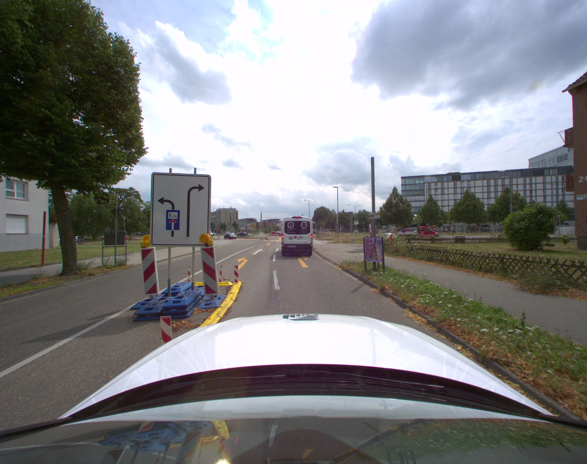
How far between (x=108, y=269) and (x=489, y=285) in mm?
13719

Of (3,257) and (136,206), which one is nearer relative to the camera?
(3,257)

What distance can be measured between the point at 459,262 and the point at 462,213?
2839 inches

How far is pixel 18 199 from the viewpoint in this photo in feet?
57.1

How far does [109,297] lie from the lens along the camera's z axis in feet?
18.6

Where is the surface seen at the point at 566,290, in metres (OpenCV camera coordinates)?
(5.75, 1.26, 4.70)

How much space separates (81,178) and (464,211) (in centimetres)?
7860

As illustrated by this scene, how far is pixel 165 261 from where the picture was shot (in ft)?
42.5

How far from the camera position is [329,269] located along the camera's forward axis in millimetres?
8926

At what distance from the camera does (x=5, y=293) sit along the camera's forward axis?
592cm

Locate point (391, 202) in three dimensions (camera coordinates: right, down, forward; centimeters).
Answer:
(2833, -849, 6656)

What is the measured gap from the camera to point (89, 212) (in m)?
45.5

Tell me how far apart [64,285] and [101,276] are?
153cm

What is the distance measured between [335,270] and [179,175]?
20.4ft

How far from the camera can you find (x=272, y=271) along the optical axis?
28.2 ft

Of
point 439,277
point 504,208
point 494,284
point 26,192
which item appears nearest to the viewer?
point 494,284

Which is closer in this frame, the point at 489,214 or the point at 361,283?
the point at 361,283

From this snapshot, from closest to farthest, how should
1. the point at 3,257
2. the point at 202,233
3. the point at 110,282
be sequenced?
1. the point at 202,233
2. the point at 110,282
3. the point at 3,257

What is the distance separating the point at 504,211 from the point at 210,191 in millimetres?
82113

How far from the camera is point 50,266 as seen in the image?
10.5m

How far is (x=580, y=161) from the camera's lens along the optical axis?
1235 centimetres

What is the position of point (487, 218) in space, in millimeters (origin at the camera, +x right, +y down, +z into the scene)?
(54349, -3503, 62932)

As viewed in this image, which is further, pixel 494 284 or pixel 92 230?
pixel 92 230
